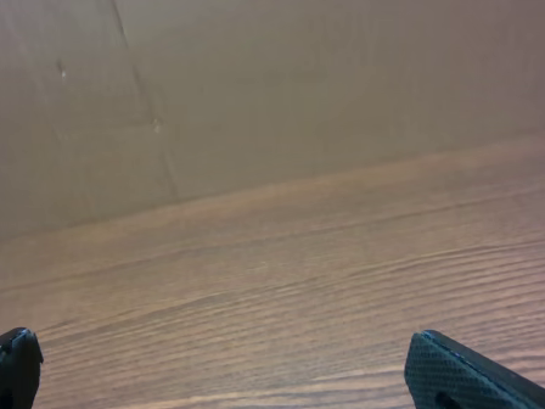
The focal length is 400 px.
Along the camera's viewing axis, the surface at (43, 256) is 22 inches out.
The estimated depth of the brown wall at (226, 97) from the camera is 22 inches.
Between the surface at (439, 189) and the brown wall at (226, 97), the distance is 12 inches.
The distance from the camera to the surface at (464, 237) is 17 inches.
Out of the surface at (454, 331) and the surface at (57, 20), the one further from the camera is the surface at (57, 20).
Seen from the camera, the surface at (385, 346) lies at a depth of 13 inches.
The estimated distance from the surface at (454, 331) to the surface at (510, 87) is 18 inches.
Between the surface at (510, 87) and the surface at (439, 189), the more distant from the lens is the surface at (510, 87).
